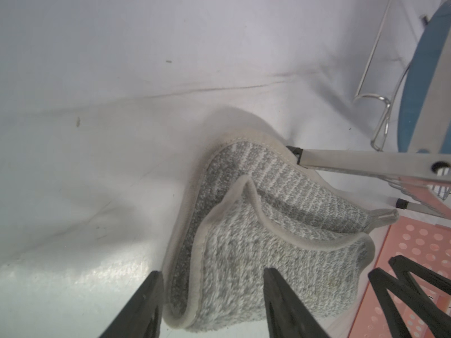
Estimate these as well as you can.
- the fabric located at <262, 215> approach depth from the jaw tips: 4.1 centimetres.
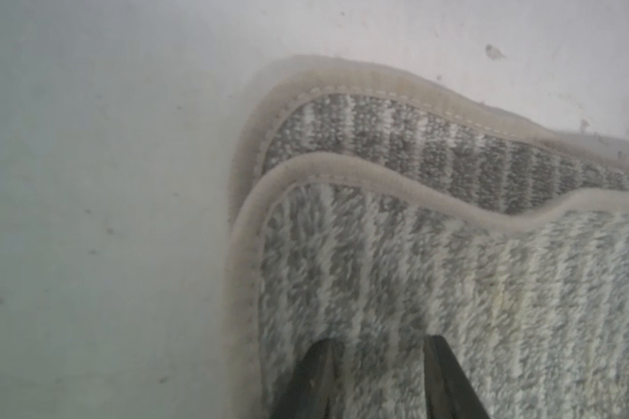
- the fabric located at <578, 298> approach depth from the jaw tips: 2.4 centimetres.
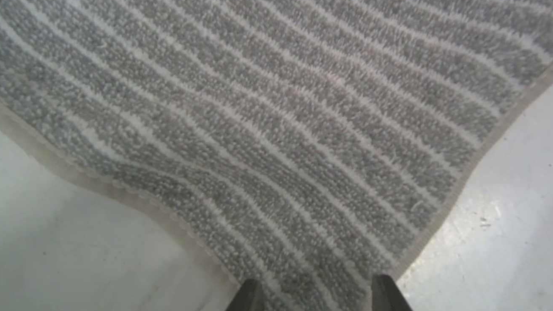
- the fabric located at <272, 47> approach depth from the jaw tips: 5.5 centimetres.
